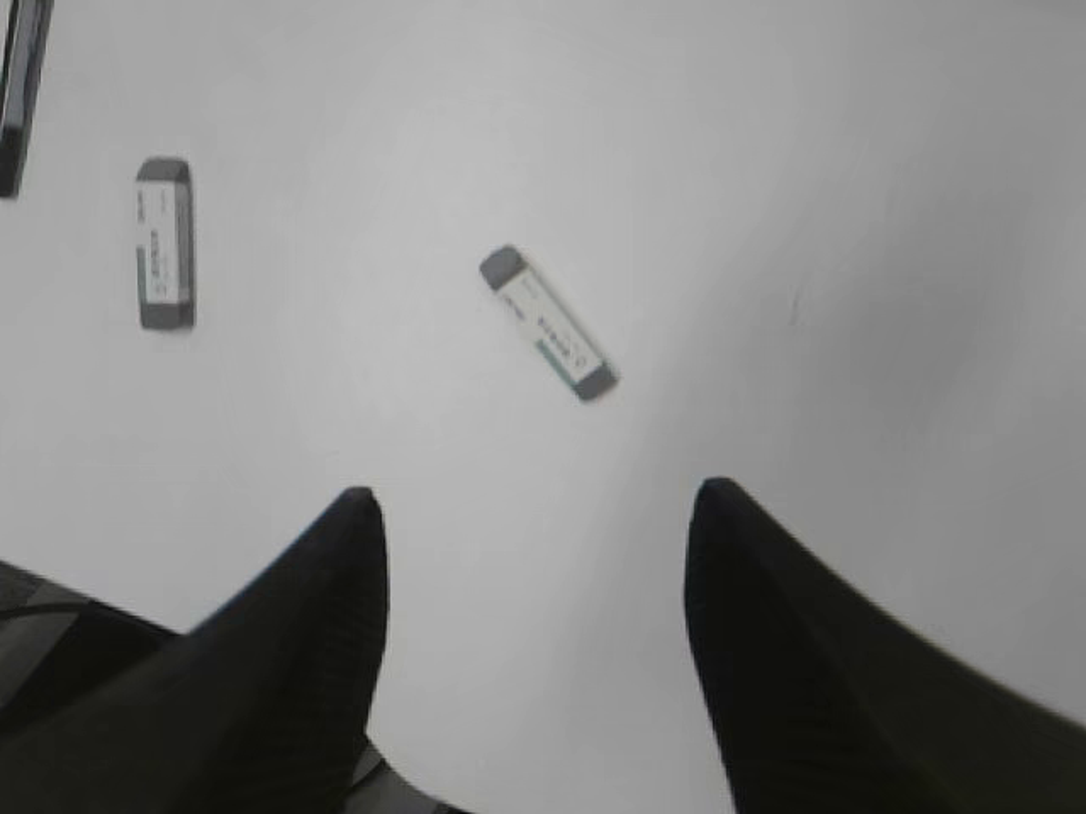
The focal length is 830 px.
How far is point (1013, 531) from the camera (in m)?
0.30
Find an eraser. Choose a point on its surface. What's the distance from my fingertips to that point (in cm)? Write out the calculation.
Where the fingertips would meet: at (538, 550), depth: about 12.1 cm
Eraser: at (545, 321), depth: about 29.5 cm
Forward = object depth - fingertip depth = 29.5 - 12.1 = 17.4 cm
Right of the fingertips: about 0.1 cm
Down from the fingertips: about -4.5 cm
Straight-line distance = sqrt(forward^2 + right^2 + down^2) = sqrt(17.4^2 + 0.1^2 + (-4.5)^2) = 18.0 cm
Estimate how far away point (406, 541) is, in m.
0.32
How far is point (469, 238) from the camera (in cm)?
30.3
